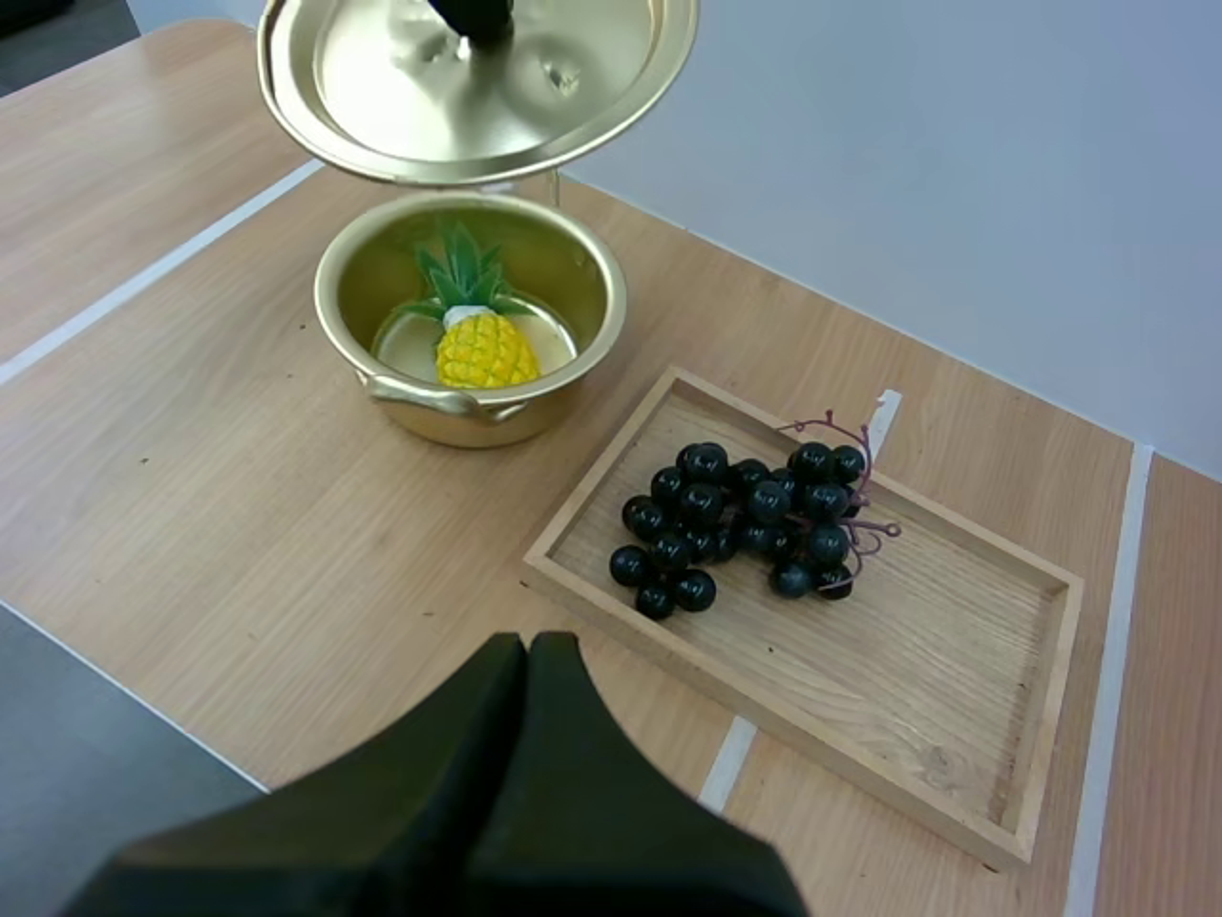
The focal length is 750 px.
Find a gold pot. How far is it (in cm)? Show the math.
Pixel: (558, 262)
Edge pixels: (376, 209), (570, 403)
Apparent size = √((570 − 376)² + (403 − 209)²) = 274 px
Physical size ≈ 15.8 cm
Distance = focal length × physical size ÷ apparent size = 750 × 15.8 ÷ 274 = 43.2 cm
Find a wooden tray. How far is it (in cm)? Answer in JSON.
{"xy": [919, 686], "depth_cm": 36.9}
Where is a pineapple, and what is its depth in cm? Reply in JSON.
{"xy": [485, 352], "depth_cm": 39.0}
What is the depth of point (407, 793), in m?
0.065
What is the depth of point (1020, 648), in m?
0.388
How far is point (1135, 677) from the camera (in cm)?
39.5
